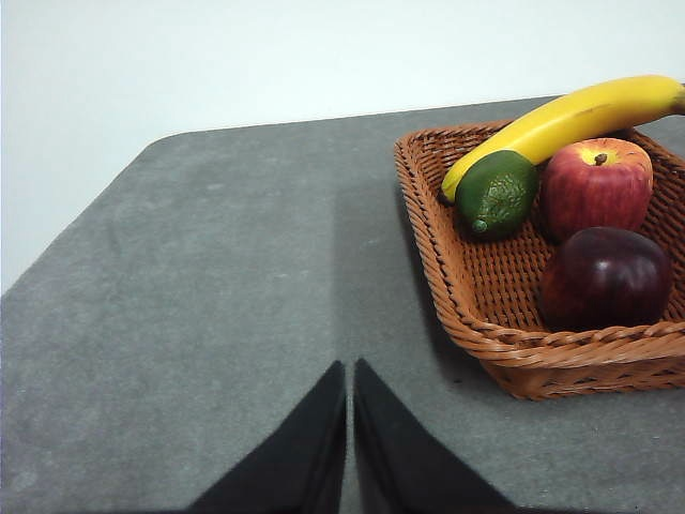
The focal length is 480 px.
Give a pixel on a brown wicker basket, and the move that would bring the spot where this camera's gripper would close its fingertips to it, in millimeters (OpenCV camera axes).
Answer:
(442, 253), offset (50, -32, 143)

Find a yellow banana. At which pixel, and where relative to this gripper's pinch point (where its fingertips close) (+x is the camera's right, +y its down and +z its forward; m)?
(567, 119), offset (0.170, -0.139, 0.262)

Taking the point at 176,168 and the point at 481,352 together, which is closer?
the point at 481,352

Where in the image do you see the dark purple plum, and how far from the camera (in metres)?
[604,278], 0.240 metres

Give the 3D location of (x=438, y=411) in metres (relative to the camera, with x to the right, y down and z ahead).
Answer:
(0.046, 0.081, 0.255)

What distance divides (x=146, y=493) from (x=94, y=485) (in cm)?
2.8

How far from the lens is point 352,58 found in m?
0.665

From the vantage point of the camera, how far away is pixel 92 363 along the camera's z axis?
1.019 ft

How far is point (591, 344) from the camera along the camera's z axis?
205mm

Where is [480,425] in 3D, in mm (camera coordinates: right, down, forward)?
(65, 85, 246)

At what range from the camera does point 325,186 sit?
1.663 feet

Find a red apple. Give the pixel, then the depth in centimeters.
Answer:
[595,185], 30.8 centimeters

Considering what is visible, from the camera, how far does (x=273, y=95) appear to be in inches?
27.01

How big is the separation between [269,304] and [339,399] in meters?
0.252

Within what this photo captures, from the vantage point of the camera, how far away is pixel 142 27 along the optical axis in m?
0.633

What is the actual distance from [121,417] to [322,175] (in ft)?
1.096

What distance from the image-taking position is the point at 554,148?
395 mm

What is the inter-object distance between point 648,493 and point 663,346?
6.6 cm

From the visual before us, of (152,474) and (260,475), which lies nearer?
(260,475)

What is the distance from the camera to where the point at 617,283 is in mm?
240

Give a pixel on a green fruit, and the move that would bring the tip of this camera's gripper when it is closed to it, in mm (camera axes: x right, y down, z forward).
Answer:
(495, 192), offset (100, -75, 216)

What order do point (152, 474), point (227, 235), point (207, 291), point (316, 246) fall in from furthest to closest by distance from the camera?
point (227, 235), point (316, 246), point (207, 291), point (152, 474)
